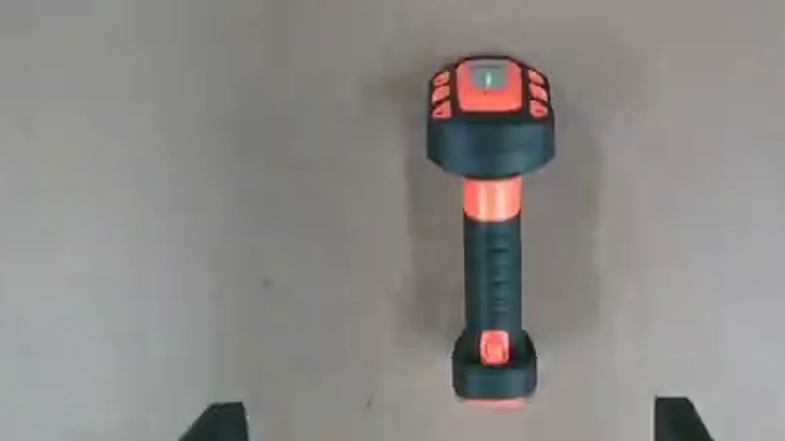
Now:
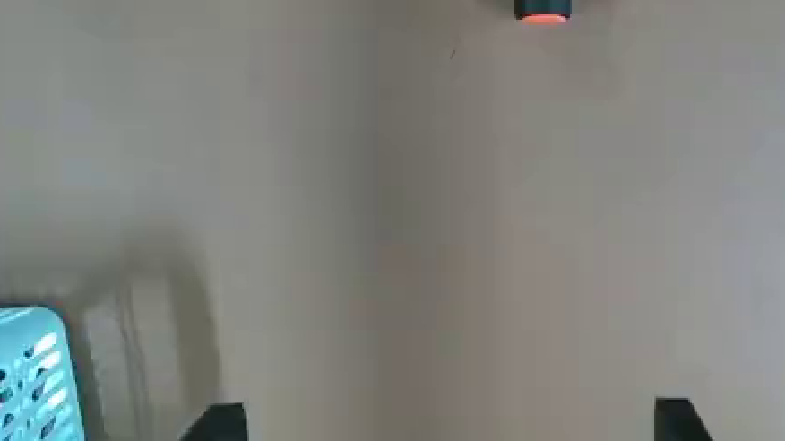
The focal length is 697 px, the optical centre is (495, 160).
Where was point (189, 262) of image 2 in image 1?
out of view
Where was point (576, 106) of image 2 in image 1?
out of view
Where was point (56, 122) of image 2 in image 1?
out of view
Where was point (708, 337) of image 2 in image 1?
out of view
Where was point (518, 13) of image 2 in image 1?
[459, 391]
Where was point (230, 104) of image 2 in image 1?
out of view
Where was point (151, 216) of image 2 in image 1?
out of view
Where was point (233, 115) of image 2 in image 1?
out of view
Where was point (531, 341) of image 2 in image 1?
out of view
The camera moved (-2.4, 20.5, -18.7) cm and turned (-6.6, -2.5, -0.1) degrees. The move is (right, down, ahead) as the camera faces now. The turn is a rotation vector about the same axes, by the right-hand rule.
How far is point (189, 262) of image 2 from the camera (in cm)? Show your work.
In image 1: out of view, so can't triangulate
Depth ≈ 68.8 cm
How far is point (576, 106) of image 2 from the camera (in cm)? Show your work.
In image 1: out of view, so can't triangulate
Depth ≈ 65.6 cm
